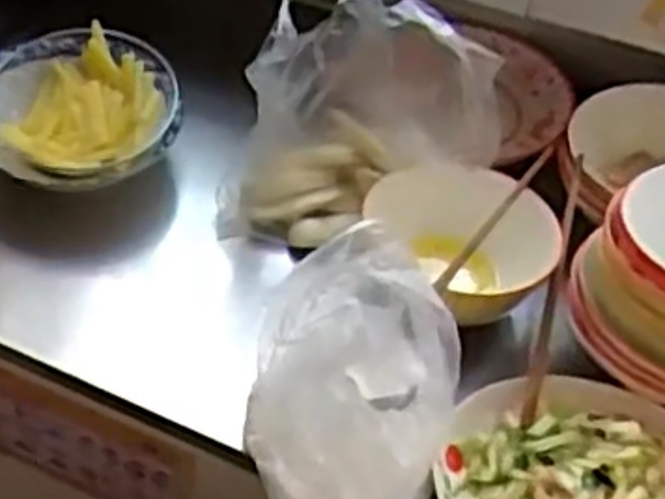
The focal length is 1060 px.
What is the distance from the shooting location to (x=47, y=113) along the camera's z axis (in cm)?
95.6

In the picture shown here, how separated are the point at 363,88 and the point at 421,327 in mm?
272

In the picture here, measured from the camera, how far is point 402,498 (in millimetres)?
726

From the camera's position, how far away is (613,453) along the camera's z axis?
0.753m

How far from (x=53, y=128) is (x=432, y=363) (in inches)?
16.23

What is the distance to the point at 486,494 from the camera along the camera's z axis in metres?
0.774

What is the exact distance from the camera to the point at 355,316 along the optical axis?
0.688 m

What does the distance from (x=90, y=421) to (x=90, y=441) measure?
3.0 cm

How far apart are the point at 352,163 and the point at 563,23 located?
0.746 ft

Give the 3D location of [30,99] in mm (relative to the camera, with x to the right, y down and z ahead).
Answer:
(-283, -142, 968)

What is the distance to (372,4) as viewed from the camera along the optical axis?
846mm

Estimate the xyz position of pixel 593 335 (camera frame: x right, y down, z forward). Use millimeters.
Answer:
(182, 63, 855)

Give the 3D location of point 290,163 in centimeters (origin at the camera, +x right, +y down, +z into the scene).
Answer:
(-4.0, -7.6, 95.9)

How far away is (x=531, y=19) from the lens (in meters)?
1.026

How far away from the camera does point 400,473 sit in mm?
703

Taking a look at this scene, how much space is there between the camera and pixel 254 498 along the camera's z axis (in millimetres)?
832
